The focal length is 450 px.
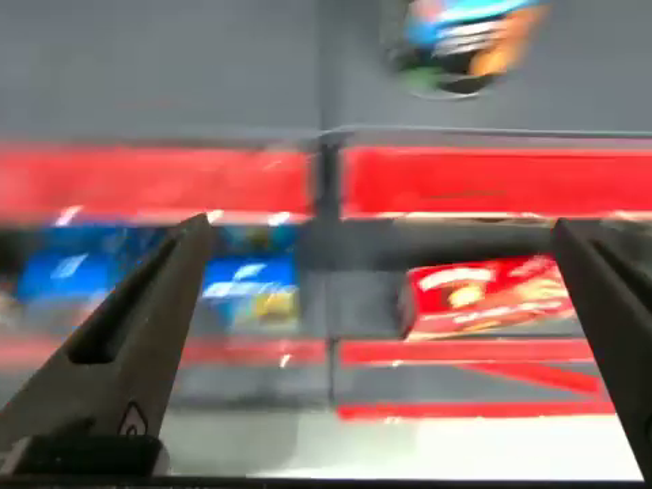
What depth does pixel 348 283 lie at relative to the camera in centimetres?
60.8

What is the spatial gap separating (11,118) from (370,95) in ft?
0.61

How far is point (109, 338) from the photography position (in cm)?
8.6

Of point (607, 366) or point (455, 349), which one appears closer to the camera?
point (607, 366)

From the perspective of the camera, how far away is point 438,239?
0.63 m

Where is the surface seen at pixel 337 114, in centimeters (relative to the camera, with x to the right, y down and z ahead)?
(0.6, -6.9, 23.7)

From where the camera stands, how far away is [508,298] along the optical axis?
0.49m

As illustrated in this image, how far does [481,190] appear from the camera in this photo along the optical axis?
247 mm

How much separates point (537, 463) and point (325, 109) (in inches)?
38.36

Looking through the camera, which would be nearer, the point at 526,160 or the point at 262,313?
the point at 526,160

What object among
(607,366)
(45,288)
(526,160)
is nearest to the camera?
(607,366)

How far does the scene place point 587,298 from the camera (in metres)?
0.10

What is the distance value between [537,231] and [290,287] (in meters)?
0.38

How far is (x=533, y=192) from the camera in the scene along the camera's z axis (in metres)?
0.24

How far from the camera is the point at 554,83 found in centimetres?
24.7

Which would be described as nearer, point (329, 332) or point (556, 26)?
point (556, 26)

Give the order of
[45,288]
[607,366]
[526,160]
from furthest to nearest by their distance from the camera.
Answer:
[45,288], [526,160], [607,366]

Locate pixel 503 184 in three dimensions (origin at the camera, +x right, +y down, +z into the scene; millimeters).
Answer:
(99, -34, 243)

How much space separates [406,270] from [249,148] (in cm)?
42.0

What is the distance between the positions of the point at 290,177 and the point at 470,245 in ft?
1.47

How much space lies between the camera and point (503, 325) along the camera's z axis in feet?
1.83

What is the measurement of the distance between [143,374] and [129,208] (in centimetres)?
18.2

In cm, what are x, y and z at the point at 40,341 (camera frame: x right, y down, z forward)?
(-36.7, 12.5, 59.2)
